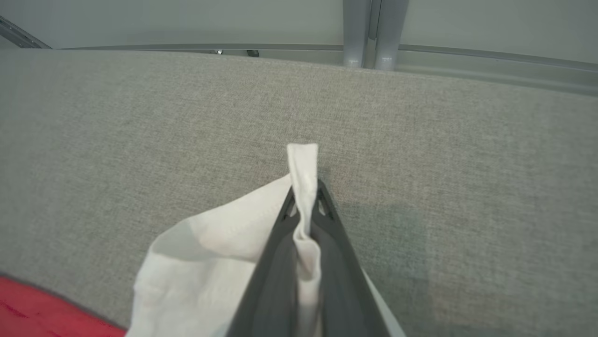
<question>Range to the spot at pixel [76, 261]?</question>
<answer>~15.5 centimeters</answer>
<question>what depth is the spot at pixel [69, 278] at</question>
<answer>~15.1 centimeters</answer>
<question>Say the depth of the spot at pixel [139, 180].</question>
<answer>~16.4 centimeters</answer>
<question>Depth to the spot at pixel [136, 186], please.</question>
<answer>~16.4 centimeters</answer>
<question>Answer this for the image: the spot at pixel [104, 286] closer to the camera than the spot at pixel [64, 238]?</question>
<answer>yes</answer>
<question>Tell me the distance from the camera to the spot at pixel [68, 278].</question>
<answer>~15.1 centimeters</answer>
